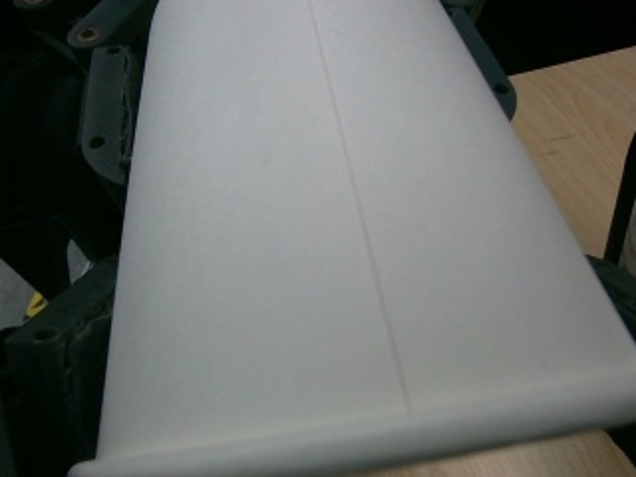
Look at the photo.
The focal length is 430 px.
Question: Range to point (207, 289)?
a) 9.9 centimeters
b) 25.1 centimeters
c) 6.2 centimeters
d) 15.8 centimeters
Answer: c

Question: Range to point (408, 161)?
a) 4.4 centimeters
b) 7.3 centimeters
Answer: b

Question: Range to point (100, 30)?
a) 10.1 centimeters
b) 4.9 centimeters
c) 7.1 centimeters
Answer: a

